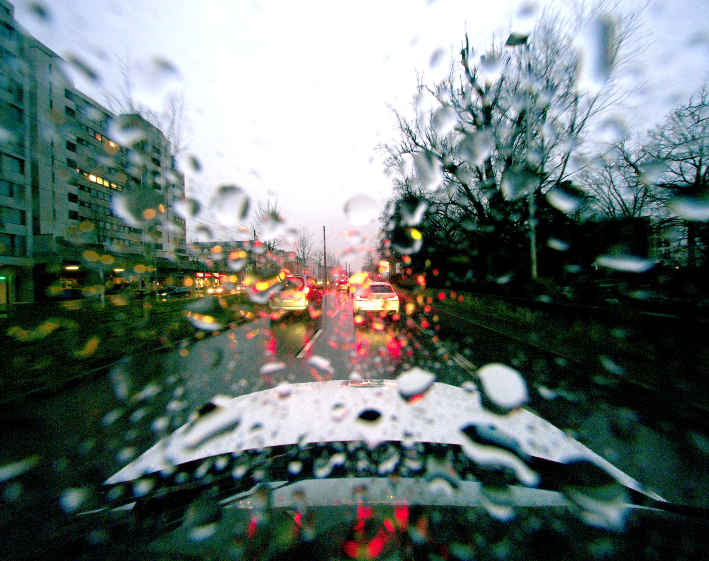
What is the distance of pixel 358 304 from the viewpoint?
9.92m

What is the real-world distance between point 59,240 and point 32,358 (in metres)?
49.9

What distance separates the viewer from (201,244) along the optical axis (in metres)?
27.7

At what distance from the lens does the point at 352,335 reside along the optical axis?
32.6 feet

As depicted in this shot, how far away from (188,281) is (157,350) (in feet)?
197

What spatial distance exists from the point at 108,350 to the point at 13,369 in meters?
1.19

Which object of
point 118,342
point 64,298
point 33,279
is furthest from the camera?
point 64,298

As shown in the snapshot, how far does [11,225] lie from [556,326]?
48.1 metres

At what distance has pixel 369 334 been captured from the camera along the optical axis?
32.2 ft

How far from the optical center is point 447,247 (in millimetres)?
21524

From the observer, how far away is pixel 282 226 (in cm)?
1666

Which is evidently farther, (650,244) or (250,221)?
(250,221)

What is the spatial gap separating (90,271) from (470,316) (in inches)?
1984

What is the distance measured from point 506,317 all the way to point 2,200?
47524 millimetres

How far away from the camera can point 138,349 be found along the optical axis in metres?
5.54

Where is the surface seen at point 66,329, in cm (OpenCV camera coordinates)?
(-904, 153, 817)

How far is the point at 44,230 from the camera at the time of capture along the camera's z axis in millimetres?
39318

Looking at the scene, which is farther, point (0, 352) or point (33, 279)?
point (33, 279)

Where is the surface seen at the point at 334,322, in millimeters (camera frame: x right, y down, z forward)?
(-929, 1596, 9938)

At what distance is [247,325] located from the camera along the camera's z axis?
10083 millimetres

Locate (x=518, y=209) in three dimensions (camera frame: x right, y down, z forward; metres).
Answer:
(7.09, -3.03, 11.82)

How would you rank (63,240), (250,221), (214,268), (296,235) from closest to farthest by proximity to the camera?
(250,221)
(296,235)
(63,240)
(214,268)

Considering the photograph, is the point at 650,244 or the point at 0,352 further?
the point at 650,244
